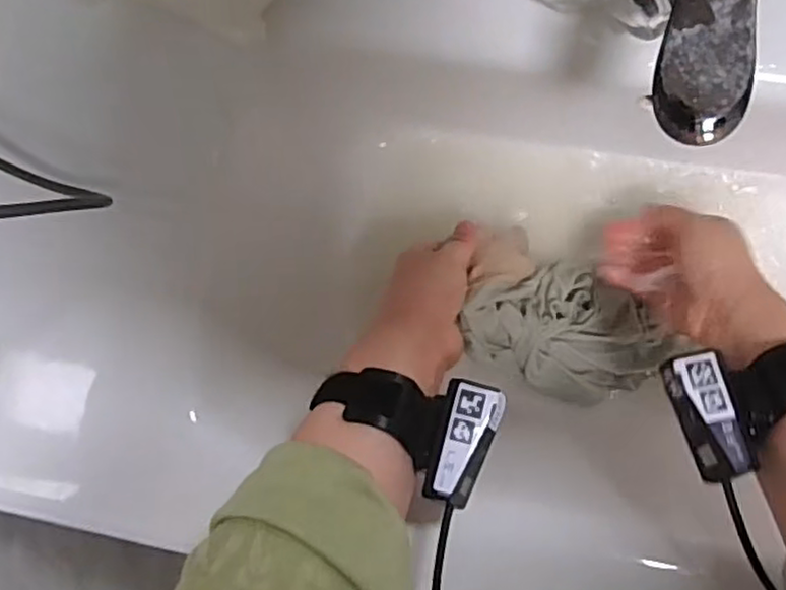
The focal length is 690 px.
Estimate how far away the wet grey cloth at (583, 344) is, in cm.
51.2
